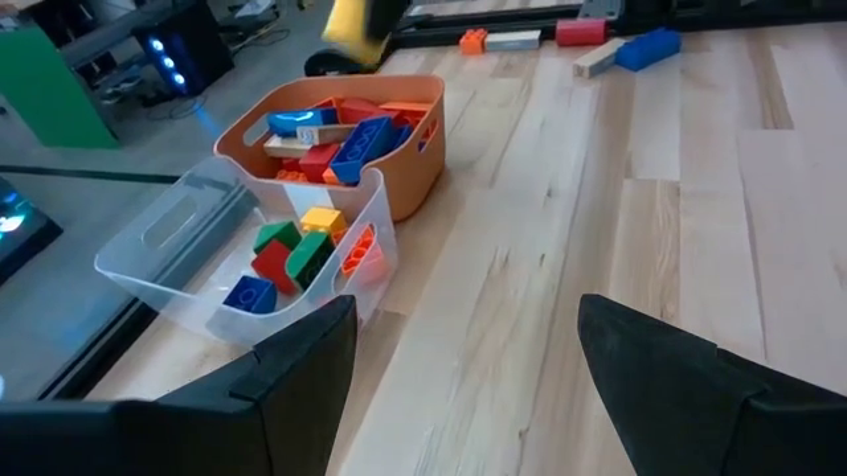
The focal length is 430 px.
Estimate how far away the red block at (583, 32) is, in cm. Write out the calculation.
Real size: about 6.4 cm
Opposite edges: (555, 32), (606, 32)
Size in the image = 606 - 555 = 51 px
Depth = focal length * real size / size in the image = 430 * 6.4 / 51 = 54.0 cm
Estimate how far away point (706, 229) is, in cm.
31.7
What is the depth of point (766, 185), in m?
0.334
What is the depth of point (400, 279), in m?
0.347
